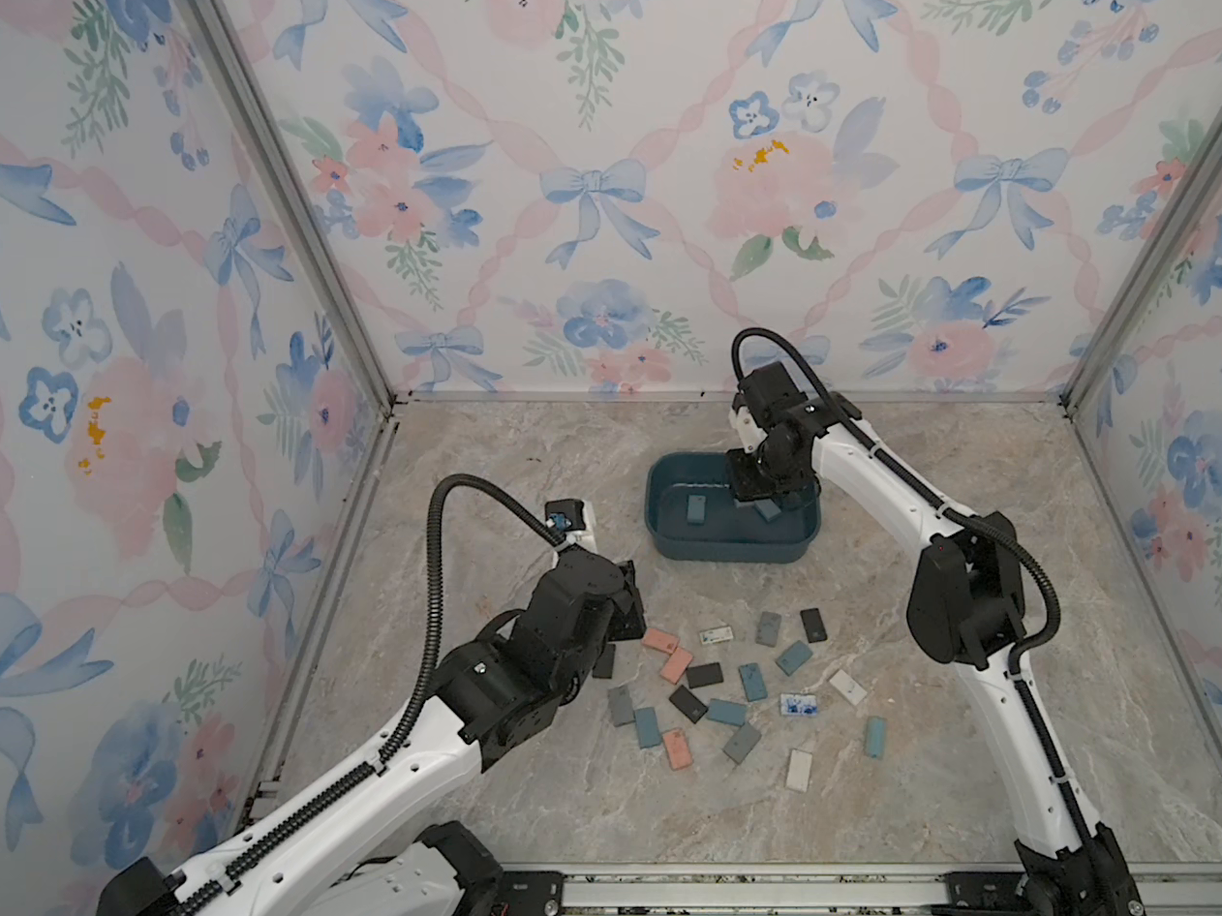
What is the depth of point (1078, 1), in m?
0.808
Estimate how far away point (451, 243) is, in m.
1.038
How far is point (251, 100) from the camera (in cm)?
85.1
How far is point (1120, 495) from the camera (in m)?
1.152
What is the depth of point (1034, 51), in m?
0.847
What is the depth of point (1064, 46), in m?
0.844
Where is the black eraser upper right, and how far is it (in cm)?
(811, 621), 96.5 cm
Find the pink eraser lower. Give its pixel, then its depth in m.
(675, 667), 0.922 m
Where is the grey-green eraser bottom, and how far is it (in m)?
(742, 743), 0.863 m
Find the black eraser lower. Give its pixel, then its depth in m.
(685, 700), 0.899 m
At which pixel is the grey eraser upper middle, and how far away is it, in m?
(768, 634), 0.950 m
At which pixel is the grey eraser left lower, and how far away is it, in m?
(621, 699), 0.900 m
